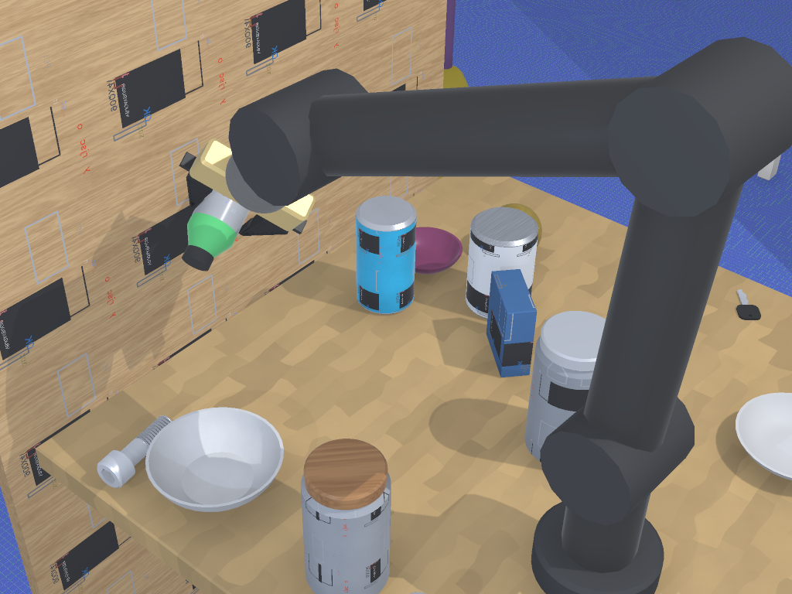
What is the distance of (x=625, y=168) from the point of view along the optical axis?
71.7 cm

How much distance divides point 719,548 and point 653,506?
0.070 m

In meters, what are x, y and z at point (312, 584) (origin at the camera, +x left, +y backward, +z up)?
(0.071, -0.969, -0.246)

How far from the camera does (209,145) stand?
103.9 centimetres

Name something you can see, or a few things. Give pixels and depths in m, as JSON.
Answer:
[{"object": "key", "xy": [747, 308], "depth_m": 1.295}, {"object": "box", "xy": [510, 322], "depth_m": 1.155}]

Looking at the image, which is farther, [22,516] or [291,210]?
[22,516]

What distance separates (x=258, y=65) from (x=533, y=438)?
49.6cm

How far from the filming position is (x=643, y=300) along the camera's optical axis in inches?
30.57

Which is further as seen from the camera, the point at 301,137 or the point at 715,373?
the point at 715,373

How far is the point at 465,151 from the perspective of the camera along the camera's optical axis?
80.0 cm

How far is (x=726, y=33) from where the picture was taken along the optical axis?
3.348 meters

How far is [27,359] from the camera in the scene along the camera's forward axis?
44.64 inches

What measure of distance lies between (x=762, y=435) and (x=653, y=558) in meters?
0.235

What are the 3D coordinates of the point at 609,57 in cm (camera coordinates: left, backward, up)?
(-60.6, -321.3, 67.9)

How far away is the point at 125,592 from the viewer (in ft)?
4.698

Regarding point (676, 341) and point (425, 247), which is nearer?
point (676, 341)

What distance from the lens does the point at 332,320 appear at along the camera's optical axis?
1.272 metres

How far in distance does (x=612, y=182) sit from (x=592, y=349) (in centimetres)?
174.2
